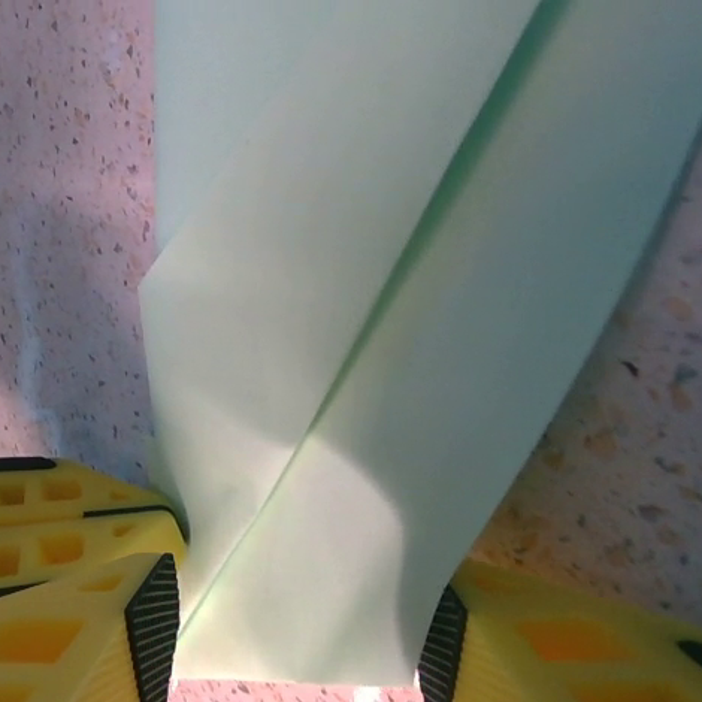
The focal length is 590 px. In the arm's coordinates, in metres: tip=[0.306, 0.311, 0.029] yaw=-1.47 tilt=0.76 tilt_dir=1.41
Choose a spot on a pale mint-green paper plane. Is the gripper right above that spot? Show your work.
Pale mint-green paper plane: pixel (412, 197)
Going straight down, the gripper lands at: (368, 529)
Gap right in the picture ~ 0.007 m
Gap up in the picture ~ 0.059 m
Picture right, in the arm's axes = (cos(yaw), sin(yaw)) = (cos(-1.47), sin(-1.47)) = (0.101, -0.995)
Picture up, in the arm's axes = (-sin(yaw), cos(yaw)) = (0.995, 0.101)
Move = gap right * picture right + gap up * picture up = 0.007 * (0.101, -0.995) + 0.059 * (0.995, 0.101) = (0.059, -0.001) m
Target = tip + move = (0.306, 0.311) + (0.059, -0.001) = (0.365, 0.310) m
Length of the move = sqrt(0.059**2 + (-0.001)**2) = 0.059 m
Lined up (within 0.02 m)? 0.059 >= 0.02, so no
